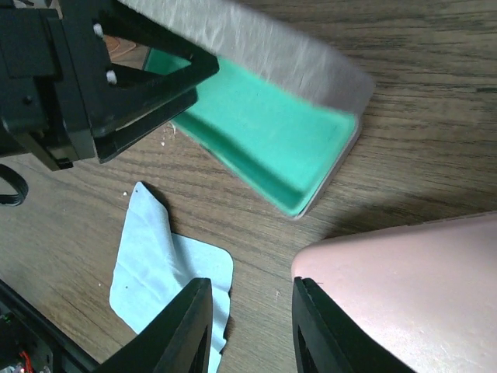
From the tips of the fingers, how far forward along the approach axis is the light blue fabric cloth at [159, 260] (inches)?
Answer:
Around 5.3 inches forward.
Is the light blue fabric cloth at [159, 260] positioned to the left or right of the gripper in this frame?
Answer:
Going by the photo, left.
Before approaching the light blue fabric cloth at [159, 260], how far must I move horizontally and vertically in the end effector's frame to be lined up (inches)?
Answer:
Shift 3.1 inches left and 3.7 inches down.
